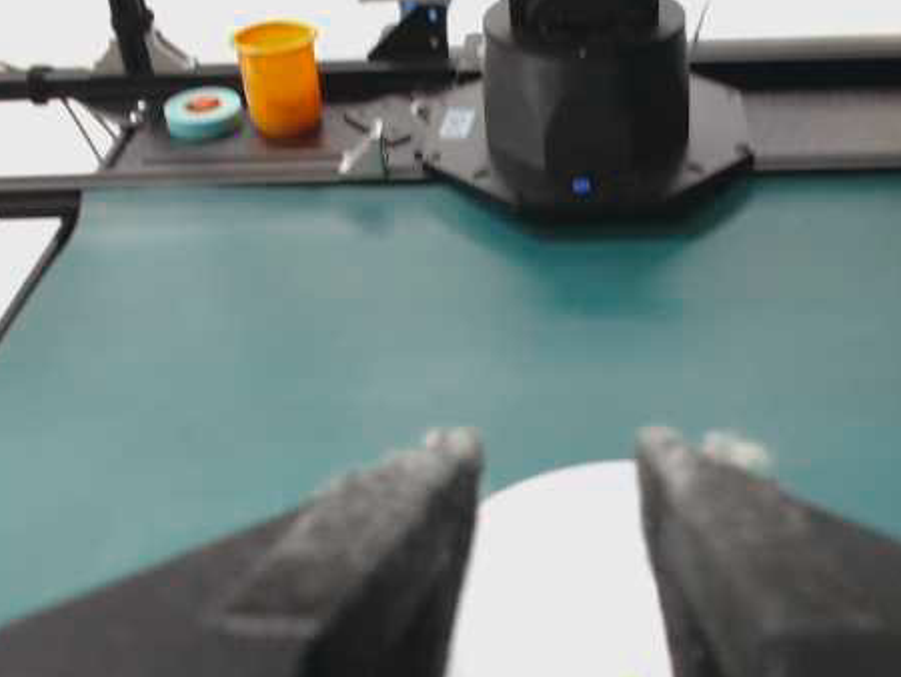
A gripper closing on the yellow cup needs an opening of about 1.9 inches.
